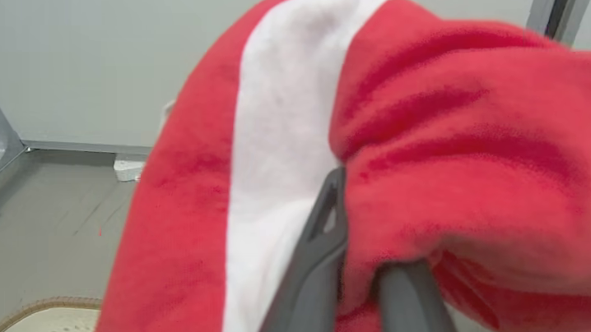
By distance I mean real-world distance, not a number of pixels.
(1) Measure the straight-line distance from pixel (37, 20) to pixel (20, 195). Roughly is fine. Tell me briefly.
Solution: Around 376 mm, point to point.
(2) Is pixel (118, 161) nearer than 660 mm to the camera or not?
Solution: nope
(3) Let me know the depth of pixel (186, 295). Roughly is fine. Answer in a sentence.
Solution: It's roughly 95 mm from the lens.
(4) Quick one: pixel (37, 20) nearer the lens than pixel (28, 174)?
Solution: yep
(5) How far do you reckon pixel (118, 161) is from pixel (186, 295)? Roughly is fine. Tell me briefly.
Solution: Somewhere around 853 mm.
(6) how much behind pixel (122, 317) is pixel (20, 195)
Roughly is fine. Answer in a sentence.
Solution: The gap is 787 mm.
